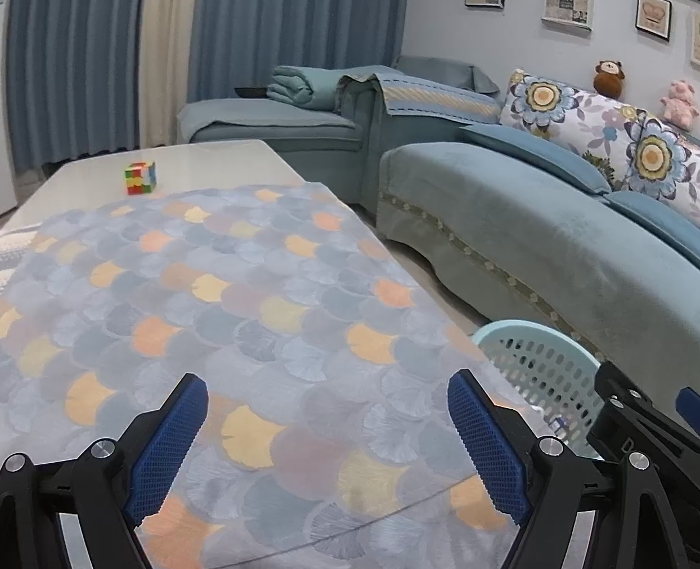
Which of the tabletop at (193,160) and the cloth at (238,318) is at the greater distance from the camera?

tabletop

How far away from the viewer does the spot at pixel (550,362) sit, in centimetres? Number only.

49.3

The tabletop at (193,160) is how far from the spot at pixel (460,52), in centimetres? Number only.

185.3

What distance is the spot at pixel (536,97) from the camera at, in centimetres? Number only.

116.9

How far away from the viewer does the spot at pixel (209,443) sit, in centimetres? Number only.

21.2

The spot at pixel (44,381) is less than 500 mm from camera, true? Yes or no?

yes

